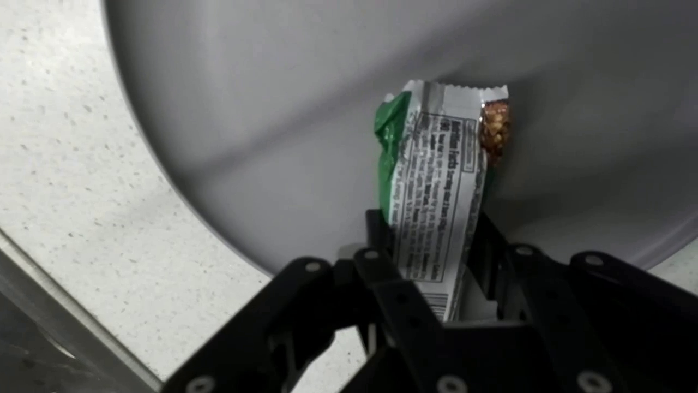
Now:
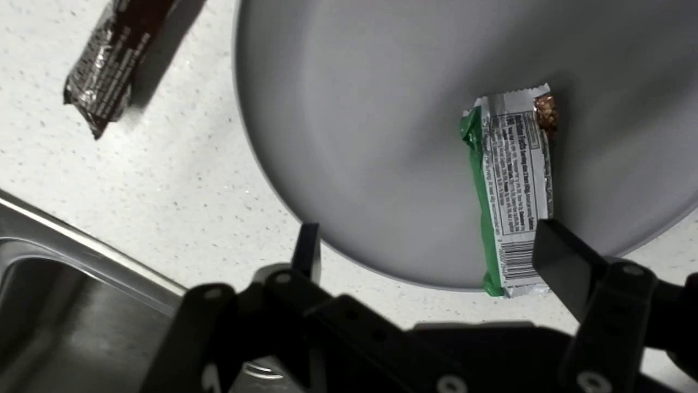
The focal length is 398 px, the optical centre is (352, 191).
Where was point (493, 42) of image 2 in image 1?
[452, 9]
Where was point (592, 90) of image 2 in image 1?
[554, 122]
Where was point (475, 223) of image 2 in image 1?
hidden
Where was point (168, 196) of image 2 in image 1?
out of view
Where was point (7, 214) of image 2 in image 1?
out of view
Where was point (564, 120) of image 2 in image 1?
[511, 152]
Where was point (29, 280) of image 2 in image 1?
out of view
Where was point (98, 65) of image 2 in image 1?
out of view
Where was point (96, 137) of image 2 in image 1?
out of view
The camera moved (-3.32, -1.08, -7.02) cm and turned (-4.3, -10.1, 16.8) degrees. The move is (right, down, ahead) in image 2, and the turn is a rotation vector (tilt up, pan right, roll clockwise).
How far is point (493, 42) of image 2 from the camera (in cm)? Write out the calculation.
In image 1: (452, 9)
Lens distortion: small
With the camera's turn undone = (452, 9) rotated by (4.3, 10.1, -16.8) degrees = (467, -73)
Parallax in y = -73 - 42 = -115 px
Pixels from centre = -73 - 191 = -264 px
Depth = (focal length * move down - pixels from centre * move ahead) / parallax = (398 * (-1.08) - (-264) * (-7.02)) / (-115) = (-429.84 - 1853.28) / (-115) = -2283.12 / (-115) = 19.9 cm
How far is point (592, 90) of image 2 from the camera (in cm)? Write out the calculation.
In image 1: (554, 122)
Lens distortion: small
With the camera's turn undone = (554, 122) rotated by (4.3, 10.1, -16.8) degrees = (618, 7)
Parallax in y = 7 - 90 = -83 px
Pixels from centre = 7 - 191 = -184 px
Depth = (focal length * move down - pixels from centre * move ahead) / parallax = (398 * (-1.08) - (-184) * (-7.02)) / (-83) = (-429.84 - 1291.68) / (-83) = -1721.52 / (-83) = 20.7 cm
